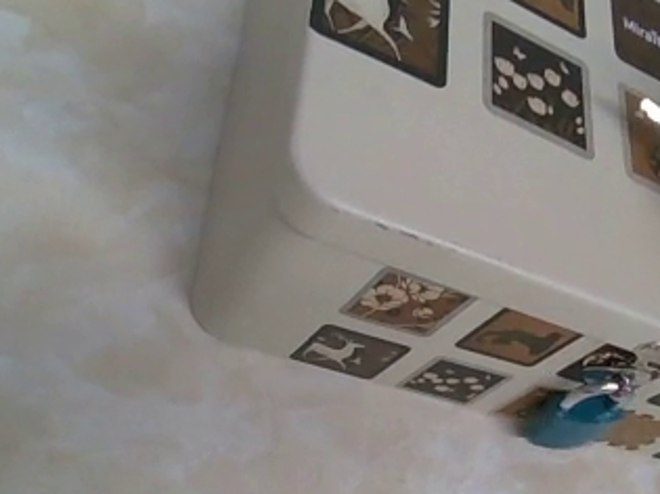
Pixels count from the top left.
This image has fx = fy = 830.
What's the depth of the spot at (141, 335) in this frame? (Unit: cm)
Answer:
24.0 cm.
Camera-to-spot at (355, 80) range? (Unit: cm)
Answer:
20.5 cm.
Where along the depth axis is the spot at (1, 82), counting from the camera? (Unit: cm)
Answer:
26.2 cm.
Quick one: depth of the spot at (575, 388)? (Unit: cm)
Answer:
25.4 cm.
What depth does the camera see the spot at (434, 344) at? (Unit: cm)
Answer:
24.0 cm.
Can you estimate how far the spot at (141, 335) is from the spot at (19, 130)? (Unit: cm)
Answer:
7.3 cm.
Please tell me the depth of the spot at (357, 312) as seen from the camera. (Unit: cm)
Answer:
22.7 cm.
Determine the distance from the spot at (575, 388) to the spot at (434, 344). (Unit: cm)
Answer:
5.1 cm.
